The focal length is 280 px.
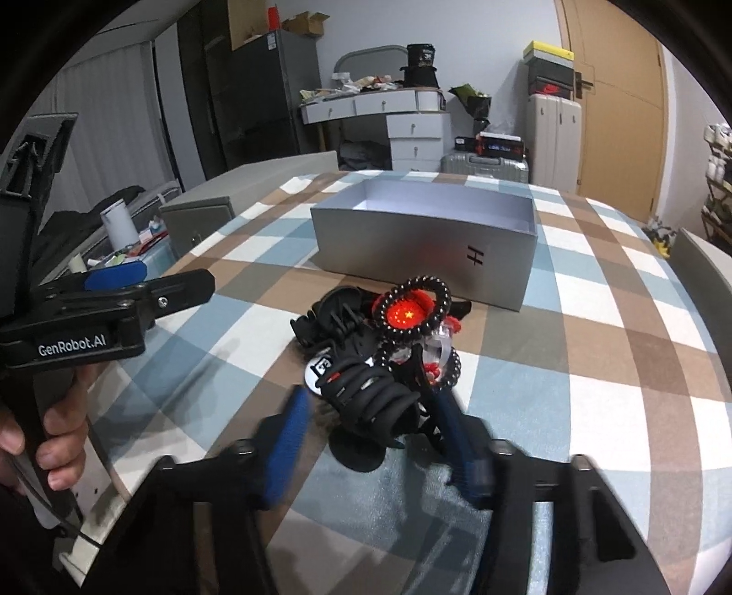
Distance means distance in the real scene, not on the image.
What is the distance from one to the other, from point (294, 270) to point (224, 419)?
167mm

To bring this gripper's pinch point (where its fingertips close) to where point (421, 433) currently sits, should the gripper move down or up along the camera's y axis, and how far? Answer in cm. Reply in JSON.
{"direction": "down", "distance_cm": 1.9}

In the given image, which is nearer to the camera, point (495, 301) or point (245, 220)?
point (495, 301)

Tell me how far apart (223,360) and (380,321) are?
0.400 feet

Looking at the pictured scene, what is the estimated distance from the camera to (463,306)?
19.6 cm

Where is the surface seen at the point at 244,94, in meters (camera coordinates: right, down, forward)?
(-1.020, -1.750, 1.508)

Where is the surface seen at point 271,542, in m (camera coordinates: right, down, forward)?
(-0.049, 0.106, 0.095)

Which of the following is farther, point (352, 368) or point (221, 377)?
point (221, 377)

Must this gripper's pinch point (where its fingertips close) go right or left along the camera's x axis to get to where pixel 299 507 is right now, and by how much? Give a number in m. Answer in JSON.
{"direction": "left", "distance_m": 0.037}

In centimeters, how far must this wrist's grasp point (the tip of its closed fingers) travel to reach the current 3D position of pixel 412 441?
3.3

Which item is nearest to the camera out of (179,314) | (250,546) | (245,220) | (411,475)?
(250,546)

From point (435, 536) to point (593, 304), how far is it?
22.0 centimetres

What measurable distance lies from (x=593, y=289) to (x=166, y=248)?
1.029 metres

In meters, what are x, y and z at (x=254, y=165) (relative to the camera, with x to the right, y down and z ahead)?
(-0.371, -0.472, 0.724)

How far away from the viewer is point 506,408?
0.140 meters

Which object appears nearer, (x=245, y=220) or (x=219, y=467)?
(x=219, y=467)

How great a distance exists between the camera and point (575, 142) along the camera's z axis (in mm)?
1023

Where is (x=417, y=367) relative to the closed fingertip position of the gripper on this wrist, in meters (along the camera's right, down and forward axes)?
(0.020, -0.012, 0.010)

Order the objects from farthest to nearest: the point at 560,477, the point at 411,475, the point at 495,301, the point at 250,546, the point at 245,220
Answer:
1. the point at 245,220
2. the point at 495,301
3. the point at 411,475
4. the point at 560,477
5. the point at 250,546

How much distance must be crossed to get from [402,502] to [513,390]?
89mm

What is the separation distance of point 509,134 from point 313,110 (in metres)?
1.290

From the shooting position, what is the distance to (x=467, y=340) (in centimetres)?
18.2

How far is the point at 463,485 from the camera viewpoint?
0.227ft

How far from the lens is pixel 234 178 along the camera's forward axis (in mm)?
596

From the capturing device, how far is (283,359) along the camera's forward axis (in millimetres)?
186

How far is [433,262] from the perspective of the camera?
20.6cm

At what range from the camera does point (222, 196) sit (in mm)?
444
